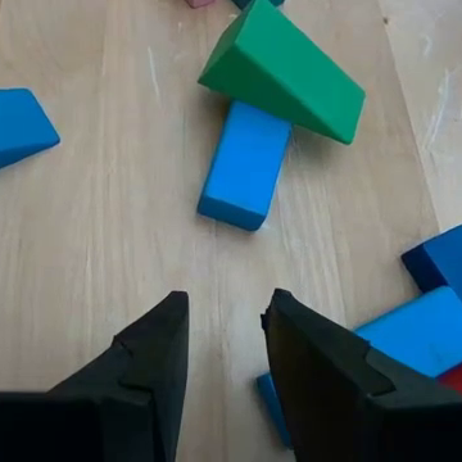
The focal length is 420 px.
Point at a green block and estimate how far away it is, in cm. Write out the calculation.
Pixel: (270, 68)
Opposite edges: (273, 115), (306, 37)
Apparent size = √((306 − 273)² + (115 − 37)²) = 85 px
Real size ≈ 3.2 cm
Distance = focal length × real size ÷ apparent size = 420 × 3.2 ÷ 85 = 15.8 cm
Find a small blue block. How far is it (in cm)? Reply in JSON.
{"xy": [426, 334], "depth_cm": 13.7}
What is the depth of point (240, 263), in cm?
15.3
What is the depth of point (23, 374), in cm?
12.9
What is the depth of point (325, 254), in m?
0.159
